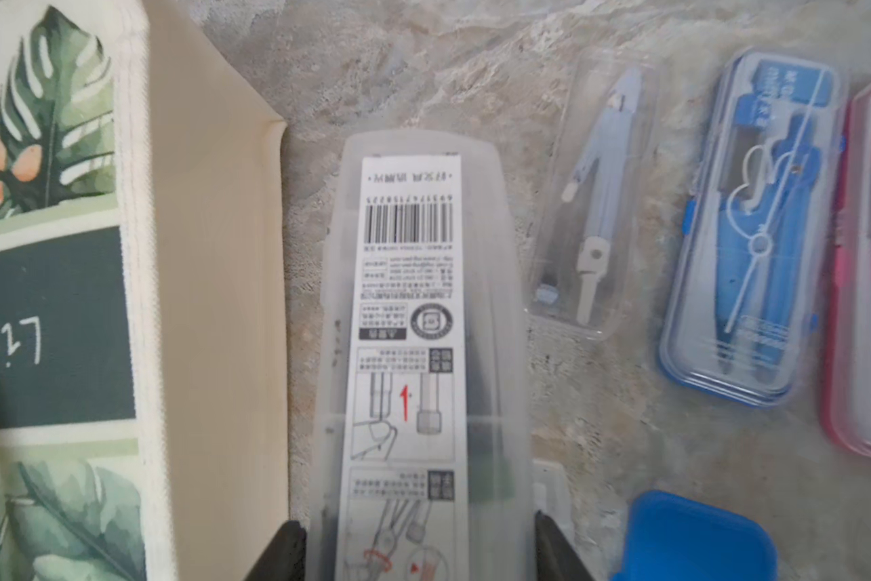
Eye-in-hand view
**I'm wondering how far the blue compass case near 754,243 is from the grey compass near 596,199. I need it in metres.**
0.068

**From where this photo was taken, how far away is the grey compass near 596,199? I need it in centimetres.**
23.0

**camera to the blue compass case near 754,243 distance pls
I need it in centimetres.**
19.8

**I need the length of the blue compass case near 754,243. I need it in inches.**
6.2

